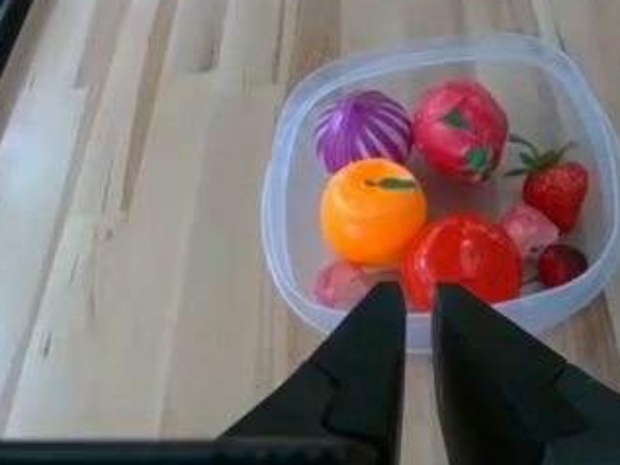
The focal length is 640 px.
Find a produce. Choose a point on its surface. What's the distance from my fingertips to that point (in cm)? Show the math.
Where the fingertips would meet: pixel (429, 316), depth ≈ 11.0 cm
Produce: pixel (458, 118), depth ≈ 30.1 cm
Ahead = object depth − fingertip depth = 30.1 − 11.0 = 19.1 cm
Right of the fingertips ≈ 3.1 cm
Down from the fingertips ≈ -6.0 cm
Total distance = √(ahead² + right² + down²) = √(19.1² + 3.1² + (-6.0)²) = 20.3 cm
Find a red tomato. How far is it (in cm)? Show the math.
Location: (458, 251)
Edge pixels: (404, 266), (516, 253)
Size in pixels = √((516 − 404)² + (266 − 253)²) = 113 px
Physical size ≈ 5.0 cm
Distance = focal length × physical size ÷ size in pixels = 640 × 5.0 ÷ 113 = 28.3 cm
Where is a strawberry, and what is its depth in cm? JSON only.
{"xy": [564, 260], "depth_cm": 29.1}
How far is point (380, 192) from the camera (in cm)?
28.8
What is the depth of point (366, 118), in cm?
31.3
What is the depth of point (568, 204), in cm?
30.1
